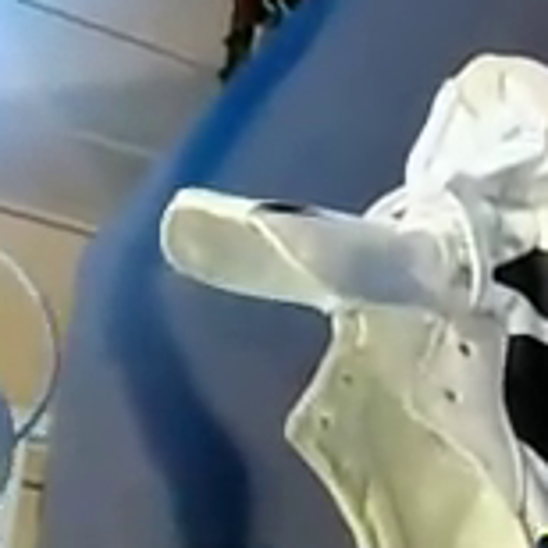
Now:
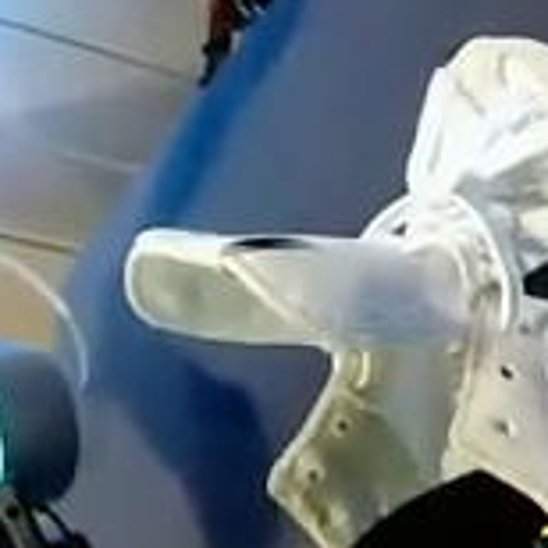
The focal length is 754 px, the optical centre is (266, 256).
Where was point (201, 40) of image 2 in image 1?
[223, 32]
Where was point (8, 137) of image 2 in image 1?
[29, 117]
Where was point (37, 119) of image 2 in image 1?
[58, 100]
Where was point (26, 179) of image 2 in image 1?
[44, 160]
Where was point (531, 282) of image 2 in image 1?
[503, 273]
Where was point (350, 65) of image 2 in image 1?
[367, 71]
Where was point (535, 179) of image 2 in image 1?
[519, 186]
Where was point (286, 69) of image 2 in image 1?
[307, 70]
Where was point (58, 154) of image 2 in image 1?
[77, 137]
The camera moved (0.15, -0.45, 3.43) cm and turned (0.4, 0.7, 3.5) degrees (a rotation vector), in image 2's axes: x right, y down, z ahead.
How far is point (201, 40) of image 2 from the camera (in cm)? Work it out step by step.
Match in image 1: (223, 32)
Lens distortion: too large to triangulate
Depth by eye ~ 285.5 cm
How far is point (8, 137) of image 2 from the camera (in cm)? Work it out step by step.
Match in image 1: (29, 117)
Lens distortion: too large to triangulate
Depth by eye ~ 228.0 cm
